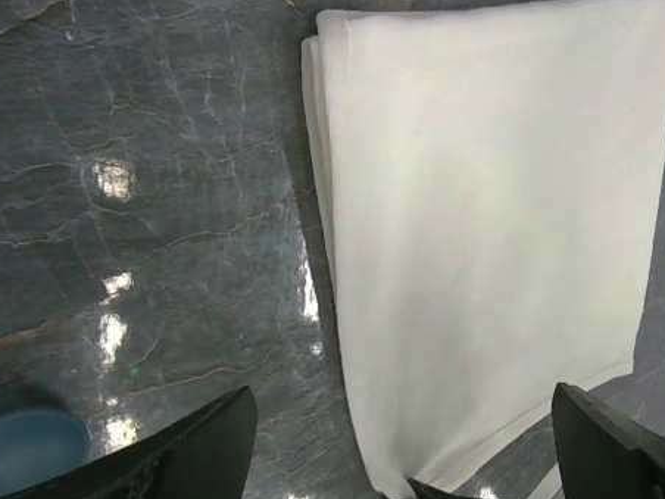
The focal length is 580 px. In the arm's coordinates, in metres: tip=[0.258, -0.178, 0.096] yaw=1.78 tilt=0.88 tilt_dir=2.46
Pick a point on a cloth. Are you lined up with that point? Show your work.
Cloth: pixel (490, 142)
Where the gripper would land, going straight down: (237, 315)
Offset right in the image ~ 0.127 m
Offset up in the image ~ 0.055 m
Image right, in the arm's axes = (cos(yaw), sin(yaw)) = (cos(1.78), sin(1.78)) = (-0.208, 0.978)
Image up, in the arm's axes = (-sin(yaw), cos(yaw)) = (-0.978, -0.208)
Move = offset right * image right + offset up * image up = 0.127 * (-0.208, 0.978) + 0.055 * (-0.978, -0.208) = (-0.080, 0.113) m
New position = tip + move = (0.258, -0.178) + (-0.080, 0.113) = (0.178, -0.065) m
Distance to move = sqrt((-0.080)**2 + 0.113**2) = 0.138 m
Lined up (within 0.02 m)? 0.138 >= 0.02, so no
